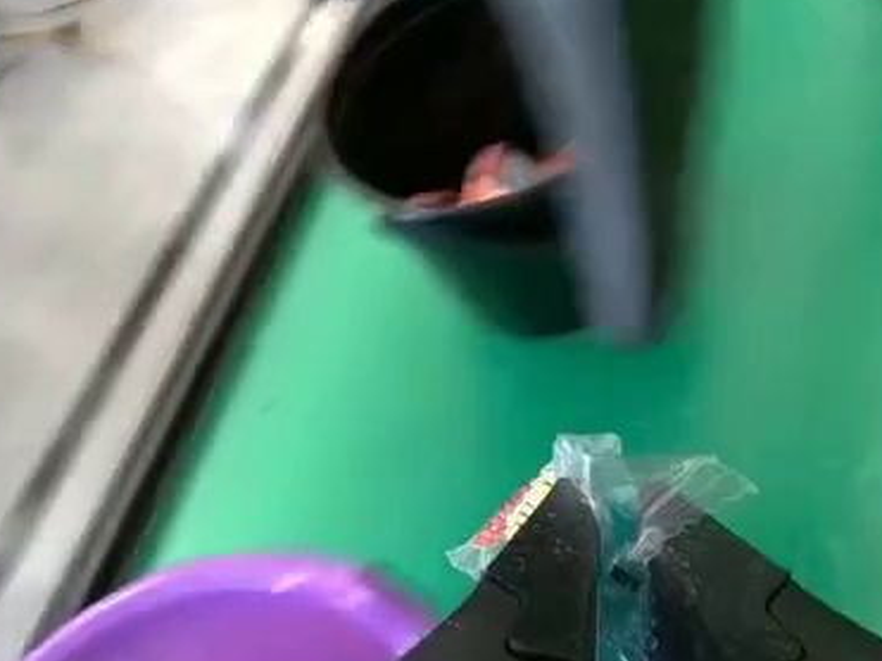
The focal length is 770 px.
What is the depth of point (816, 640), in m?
0.06
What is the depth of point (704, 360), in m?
0.35
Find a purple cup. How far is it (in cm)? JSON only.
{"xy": [238, 614], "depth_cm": 21.1}
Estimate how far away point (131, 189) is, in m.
1.91
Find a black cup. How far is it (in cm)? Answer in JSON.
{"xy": [424, 98], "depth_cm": 36.8}
